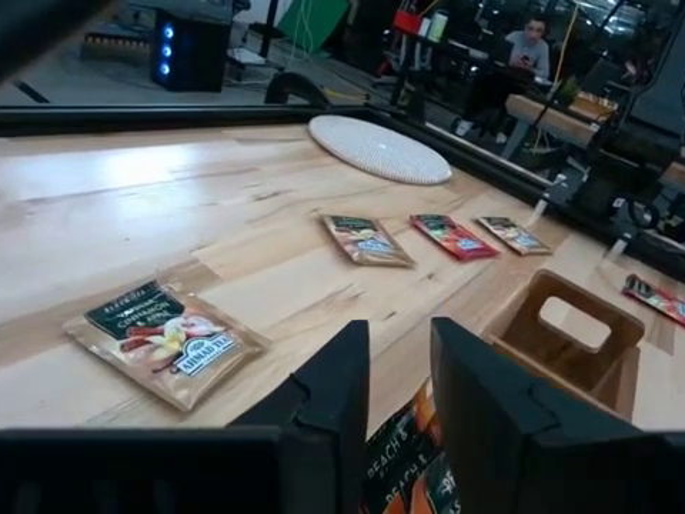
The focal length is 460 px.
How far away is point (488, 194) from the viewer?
609 mm

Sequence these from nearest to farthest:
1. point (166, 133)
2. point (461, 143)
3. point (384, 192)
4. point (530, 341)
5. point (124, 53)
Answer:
point (530, 341) < point (166, 133) < point (384, 192) < point (461, 143) < point (124, 53)

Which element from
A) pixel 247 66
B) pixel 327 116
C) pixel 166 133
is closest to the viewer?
pixel 166 133

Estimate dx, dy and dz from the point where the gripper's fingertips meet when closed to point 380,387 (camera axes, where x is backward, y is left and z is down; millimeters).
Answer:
(-142, -6, 51)

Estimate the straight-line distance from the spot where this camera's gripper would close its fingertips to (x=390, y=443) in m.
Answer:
0.05

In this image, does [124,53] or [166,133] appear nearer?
[166,133]

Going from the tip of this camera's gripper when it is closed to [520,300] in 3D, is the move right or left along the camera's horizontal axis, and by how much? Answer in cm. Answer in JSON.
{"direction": "right", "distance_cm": 9.6}

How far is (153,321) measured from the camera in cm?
23.7

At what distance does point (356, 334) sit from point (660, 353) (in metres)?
0.39

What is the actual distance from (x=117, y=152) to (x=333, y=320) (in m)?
0.25

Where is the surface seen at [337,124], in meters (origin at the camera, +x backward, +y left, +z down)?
(-0.638, 0.006, -0.181)

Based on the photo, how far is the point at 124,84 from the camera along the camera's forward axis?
2.84 meters

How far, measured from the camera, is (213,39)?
10.059 feet

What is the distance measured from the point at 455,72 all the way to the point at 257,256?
409.6 centimetres

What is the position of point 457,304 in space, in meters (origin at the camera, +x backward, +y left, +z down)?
(-0.346, -0.087, 0.036)

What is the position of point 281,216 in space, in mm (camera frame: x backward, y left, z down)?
(-386, 50, -34)

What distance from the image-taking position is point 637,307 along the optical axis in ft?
1.43

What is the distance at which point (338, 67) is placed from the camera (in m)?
4.36

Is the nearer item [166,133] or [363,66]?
[166,133]

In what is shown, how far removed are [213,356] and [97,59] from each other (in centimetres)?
350.0

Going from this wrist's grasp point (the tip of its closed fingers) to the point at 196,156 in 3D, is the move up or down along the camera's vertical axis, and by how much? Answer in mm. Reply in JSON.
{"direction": "up", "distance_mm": 113}

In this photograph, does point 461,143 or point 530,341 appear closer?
point 530,341

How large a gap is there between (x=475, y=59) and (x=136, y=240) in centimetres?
406.3

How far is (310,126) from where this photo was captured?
59.9 centimetres

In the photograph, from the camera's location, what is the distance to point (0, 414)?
179 mm

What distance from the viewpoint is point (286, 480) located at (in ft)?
0.12

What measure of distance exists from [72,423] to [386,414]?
5.49 inches
